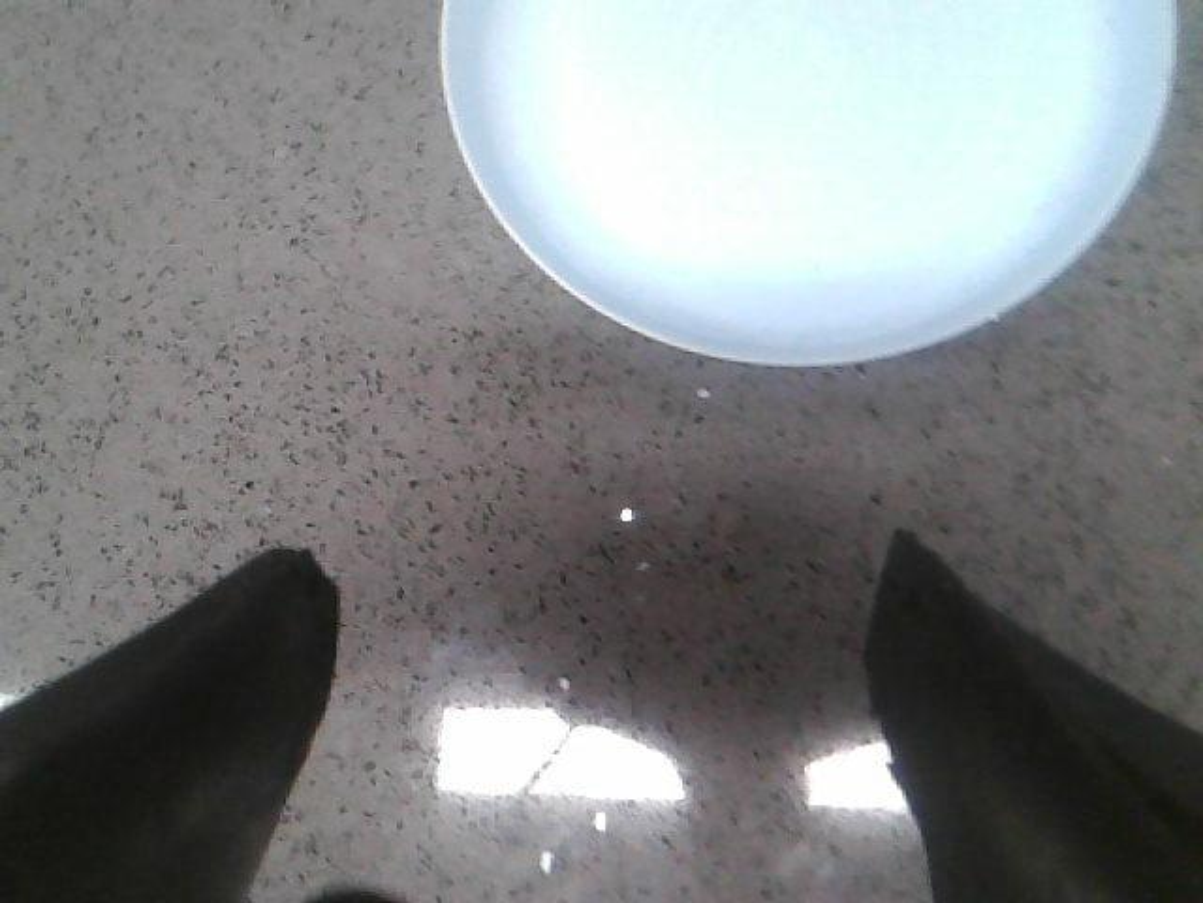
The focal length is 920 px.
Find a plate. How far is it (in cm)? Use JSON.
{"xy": [762, 179], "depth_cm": 25.2}
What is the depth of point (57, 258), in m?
0.278
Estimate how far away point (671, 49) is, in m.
0.264
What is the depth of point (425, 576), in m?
0.242
